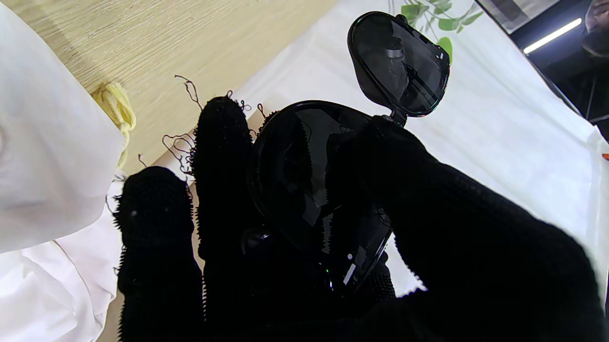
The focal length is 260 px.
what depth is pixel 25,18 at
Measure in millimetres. 139 millimetres
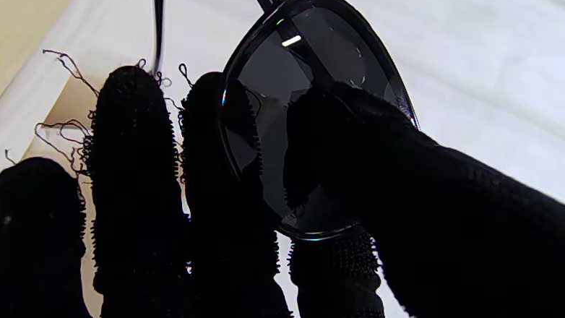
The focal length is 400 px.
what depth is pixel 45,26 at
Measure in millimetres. 462 millimetres
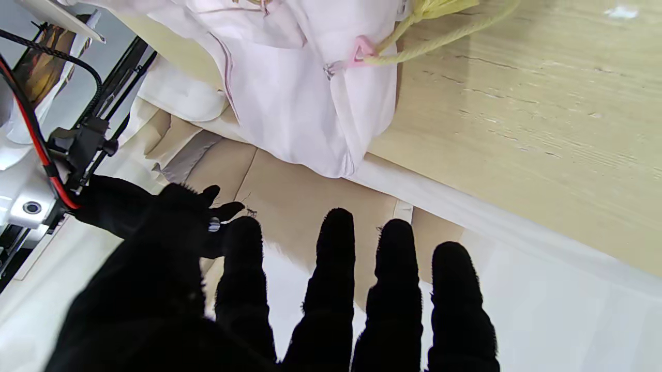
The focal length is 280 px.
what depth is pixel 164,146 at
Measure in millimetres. 967 millimetres
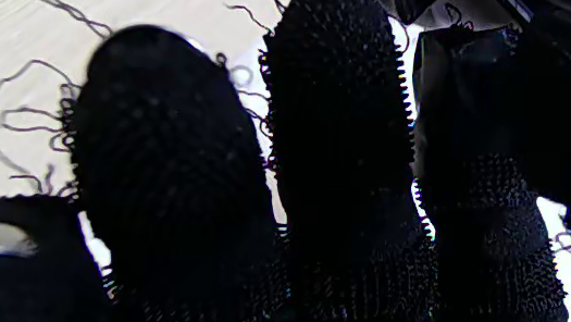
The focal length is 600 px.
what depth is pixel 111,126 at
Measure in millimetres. 72 millimetres
